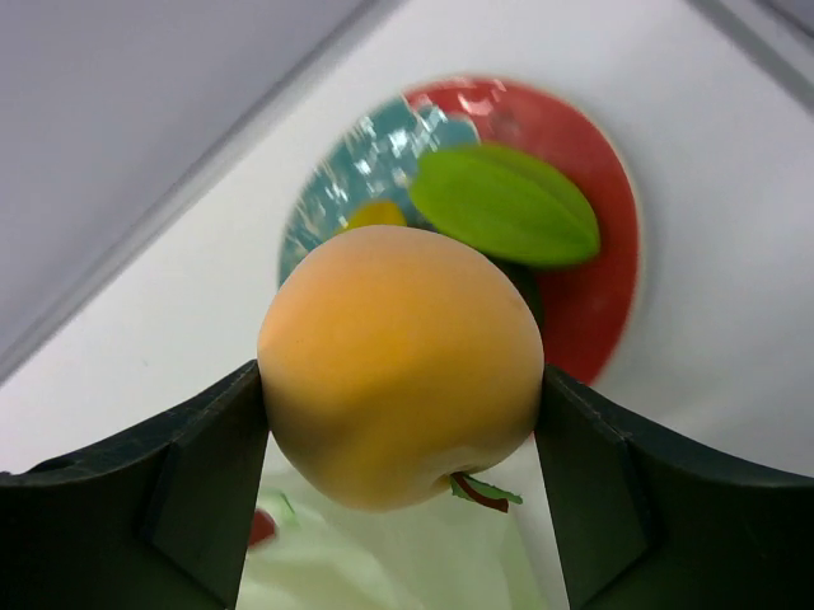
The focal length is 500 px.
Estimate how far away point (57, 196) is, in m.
0.397
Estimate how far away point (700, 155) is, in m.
0.245
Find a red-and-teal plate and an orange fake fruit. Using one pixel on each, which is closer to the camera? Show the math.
Red-and-teal plate: at (608, 286), depth: about 23.2 cm
Orange fake fruit: at (397, 343), depth: about 11.0 cm
Compare the depths: 11.0 < 23.2
Closer: orange fake fruit
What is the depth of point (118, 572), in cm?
6.9
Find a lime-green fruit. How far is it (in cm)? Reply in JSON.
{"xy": [505, 206], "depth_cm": 22.5}
